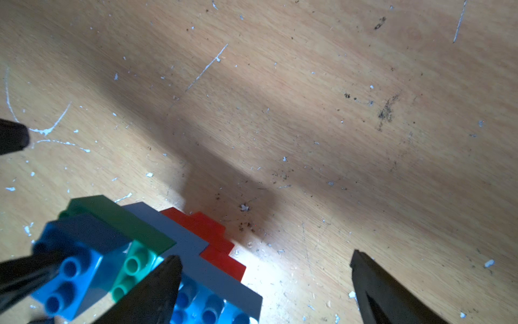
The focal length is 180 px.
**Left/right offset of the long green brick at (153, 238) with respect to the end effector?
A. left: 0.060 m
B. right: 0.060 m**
A

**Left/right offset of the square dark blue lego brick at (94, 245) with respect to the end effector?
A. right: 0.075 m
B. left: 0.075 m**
B

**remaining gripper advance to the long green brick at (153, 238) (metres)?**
0.008 m.

